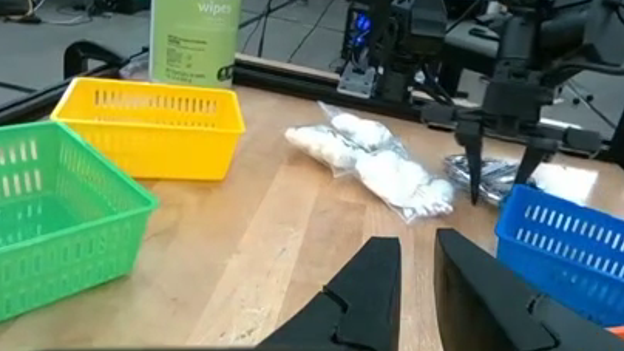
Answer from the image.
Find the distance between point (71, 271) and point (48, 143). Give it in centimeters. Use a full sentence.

The distance from point (71, 271) to point (48, 143) is 13 cm.

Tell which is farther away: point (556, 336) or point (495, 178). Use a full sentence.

Depth comparison of point (556, 336) and point (495, 178): the farther is point (495, 178).

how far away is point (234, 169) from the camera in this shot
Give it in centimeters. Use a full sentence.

From the viewpoint of this photo, point (234, 169) is 52 cm away.

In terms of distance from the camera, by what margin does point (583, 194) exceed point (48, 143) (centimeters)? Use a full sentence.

The difference in camera distance, point (583, 194) minus point (48, 143), is 18 cm.

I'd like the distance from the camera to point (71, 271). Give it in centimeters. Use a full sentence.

The camera's distance to point (71, 271) comes out to 32 cm.

